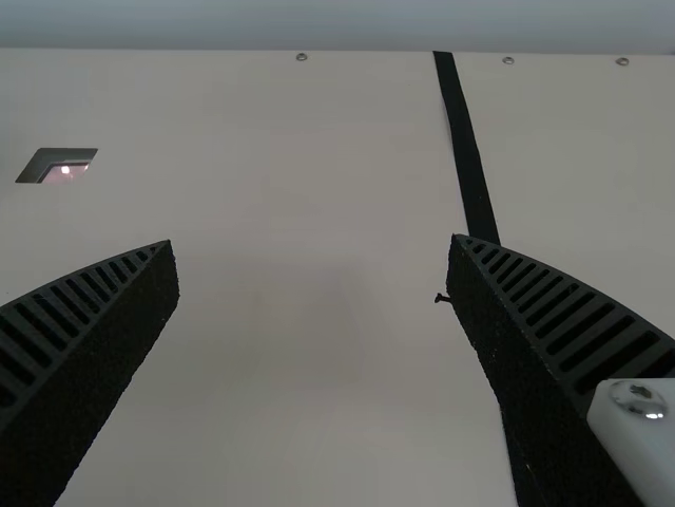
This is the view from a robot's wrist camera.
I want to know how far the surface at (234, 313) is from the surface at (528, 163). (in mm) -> approximately 307mm
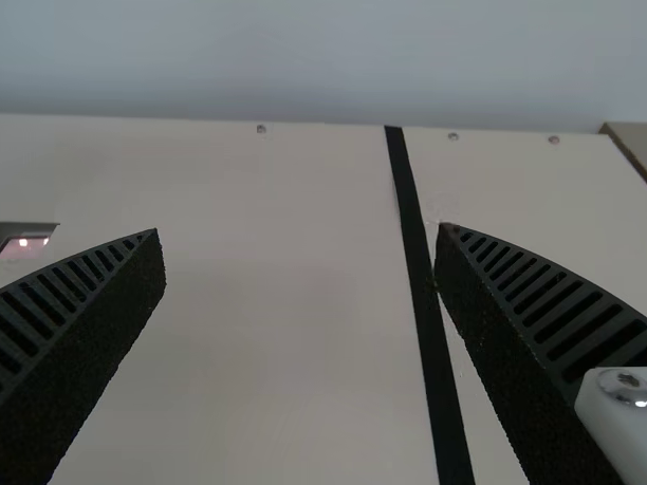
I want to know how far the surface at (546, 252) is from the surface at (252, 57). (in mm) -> approximately 432mm
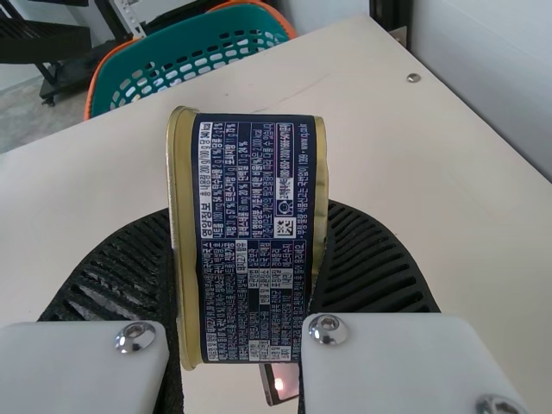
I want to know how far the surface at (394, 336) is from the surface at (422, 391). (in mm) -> approximately 10mm
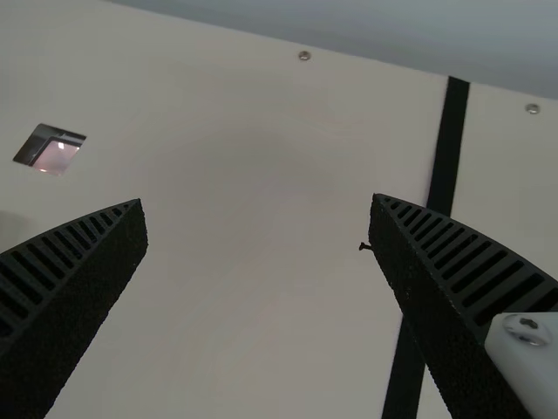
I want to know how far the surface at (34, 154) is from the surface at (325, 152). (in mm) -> approximately 313mm
